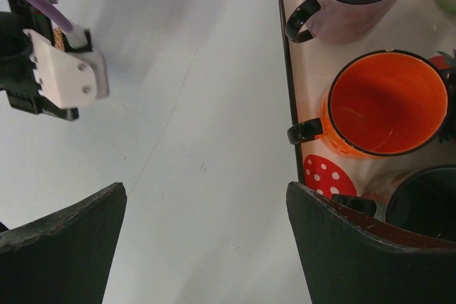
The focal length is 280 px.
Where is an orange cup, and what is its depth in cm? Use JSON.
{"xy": [383, 112], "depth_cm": 29.1}
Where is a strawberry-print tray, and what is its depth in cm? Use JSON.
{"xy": [419, 29], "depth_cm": 29.6}
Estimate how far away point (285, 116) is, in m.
0.324
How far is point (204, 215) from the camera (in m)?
0.336
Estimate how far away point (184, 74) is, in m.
0.355
